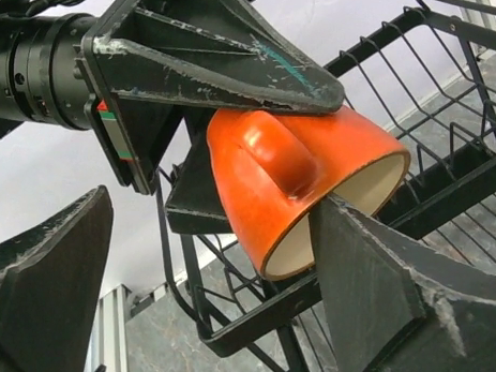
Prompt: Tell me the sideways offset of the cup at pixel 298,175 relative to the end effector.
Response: Right: 25 millimetres.

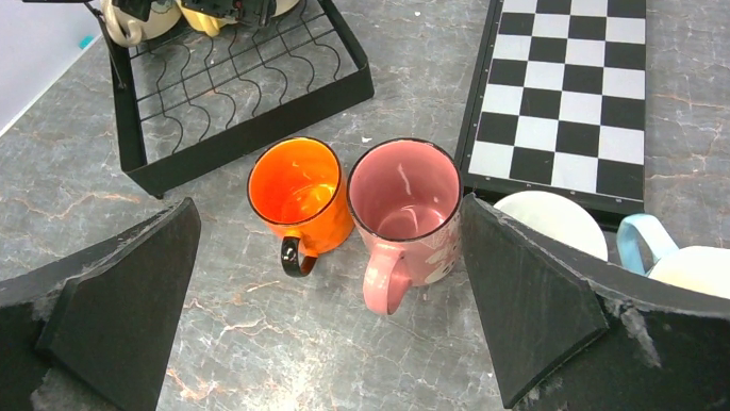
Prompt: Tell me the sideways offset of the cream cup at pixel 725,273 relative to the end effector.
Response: Right: 237 millimetres.

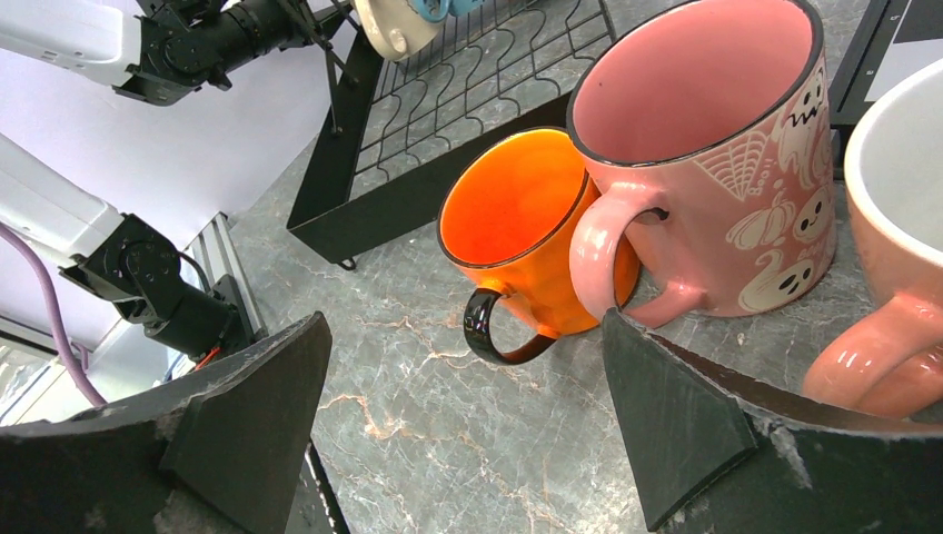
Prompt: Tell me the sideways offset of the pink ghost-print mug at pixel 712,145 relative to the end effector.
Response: Right: 77 millimetres.

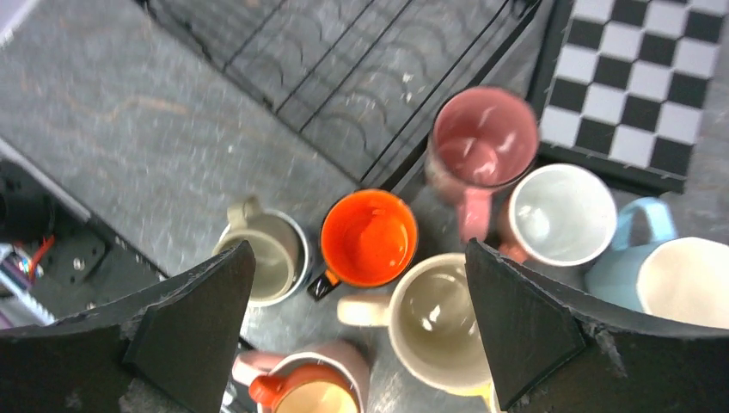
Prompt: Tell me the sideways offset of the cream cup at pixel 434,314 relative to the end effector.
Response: Right: 59 millimetres.

